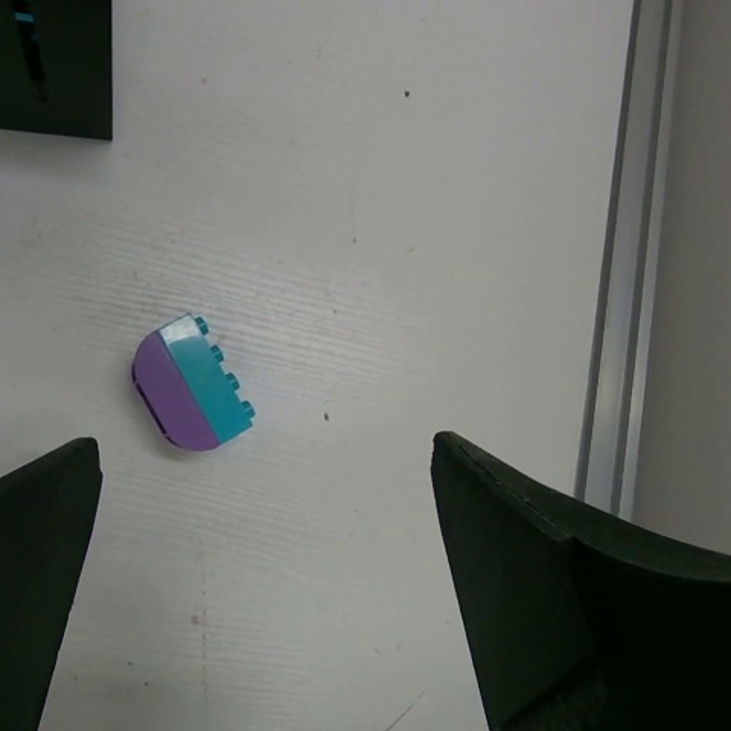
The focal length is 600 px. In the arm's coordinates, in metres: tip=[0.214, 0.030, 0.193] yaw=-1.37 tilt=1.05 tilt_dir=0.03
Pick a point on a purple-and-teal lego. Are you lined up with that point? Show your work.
Purple-and-teal lego: at (194, 389)
Going straight down, the gripper lands at: (186, 456)
Gap right in the image ≈ -0.001 m
Gap up in the image ≈ 0.031 m
Image right, in the arm's axes = (cos(yaw), sin(yaw)) = (cos(-1.37), sin(-1.37)) = (0.199, -0.980)
Image up, in the arm's axes = (-sin(yaw), cos(yaw)) = (0.980, 0.199)
Move = gap right × image right + gap up × image up = -0.001 × (0.199, -0.980) + 0.031 × (0.980, 0.199) = (0.030, 0.007) m
Target = tip + move = (0.214, 0.030) + (0.030, 0.007) = (0.244, 0.037) m
Length of the move = √(0.030² + 0.007²) = 0.031 m
Lined up (within 0.02 m)? 0.031 ≥ 0.02, so no
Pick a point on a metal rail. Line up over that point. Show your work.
Metal rail: at (619, 229)
Going straight down, the gripper lands at: (186, 456)
Gap right in the image ≈ 0.300 m
Gap up in the image ≈ 0.154 m
Image right, in the arm's axes = (cos(yaw), sin(yaw)) = (cos(-1.37), sin(-1.37)) = (0.199, -0.980)
Image up, in the arm's axes = (-sin(yaw), cos(yaw)) = (0.980, 0.199)
Move = gap right × image right + gap up × image up = 0.300 × (0.199, -0.980) + 0.154 × (0.980, 0.199) = (0.211, -0.263) m
Target = tip + move = (0.214, 0.030) + (0.211, -0.263) = (0.425, -0.233) m
Length of the move = √(0.211² + (-0.263)²) = 0.337 m
Lined up before the move (within 0.02 m)? 0.337 ≥ 0.02, so no
